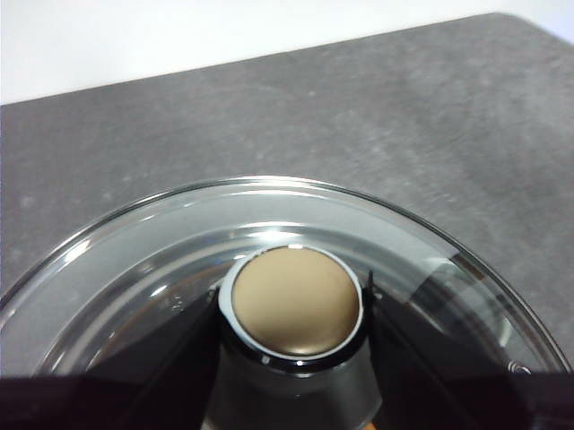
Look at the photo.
Could you estimate how far point (273, 273) is from the camera? Roughly is fine.
=> roughly 0.13 meters
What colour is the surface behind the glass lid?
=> The surface is dark grey.
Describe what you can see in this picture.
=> Dark gripper fingers are around the round knob of a clear glass lid, with a dark grey surface and a white area behind it.
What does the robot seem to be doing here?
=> Gripping a lid by its knob
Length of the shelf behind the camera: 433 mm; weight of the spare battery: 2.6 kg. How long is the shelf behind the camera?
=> The shelf behind the camera is 433 mm long.
